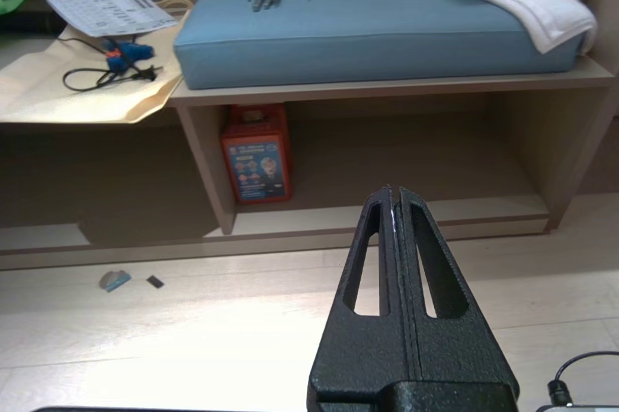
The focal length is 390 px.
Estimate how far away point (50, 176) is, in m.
1.04
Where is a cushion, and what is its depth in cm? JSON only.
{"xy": [364, 35], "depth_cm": 64.2}
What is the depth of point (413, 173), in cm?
105.7
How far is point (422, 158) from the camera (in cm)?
110.4
